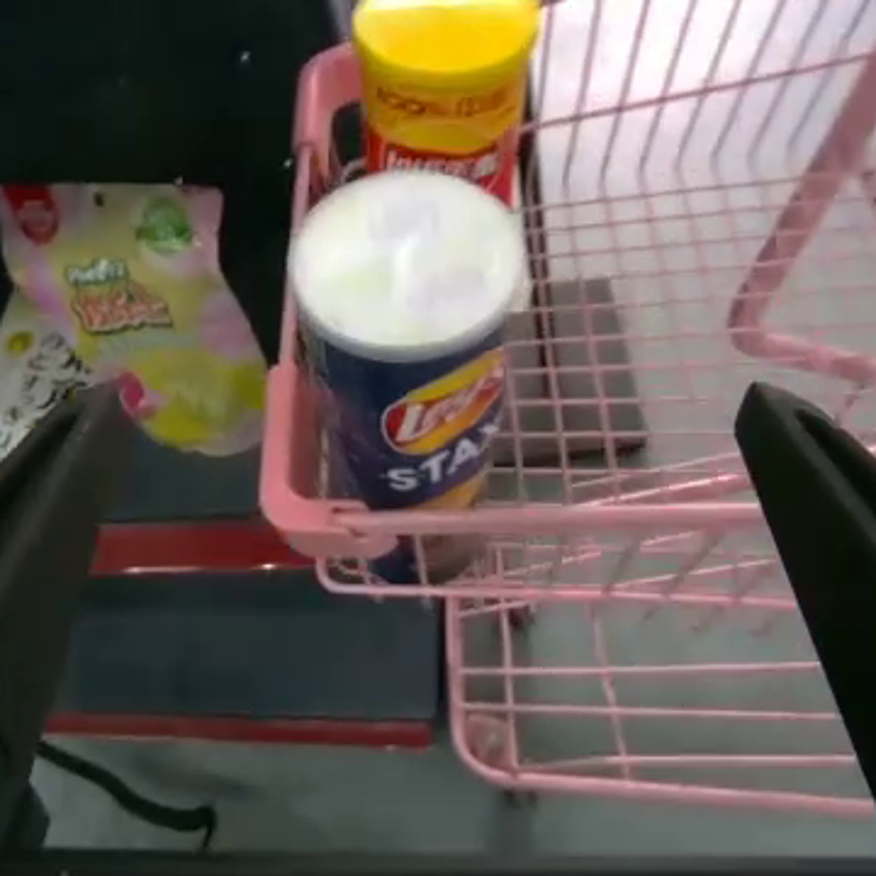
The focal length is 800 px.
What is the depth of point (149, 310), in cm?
50.3
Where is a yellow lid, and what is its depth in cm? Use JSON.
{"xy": [424, 37], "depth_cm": 29.7}
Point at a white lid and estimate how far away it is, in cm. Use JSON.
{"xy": [407, 244], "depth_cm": 23.4}
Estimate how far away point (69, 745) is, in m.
1.044
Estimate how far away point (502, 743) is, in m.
0.846
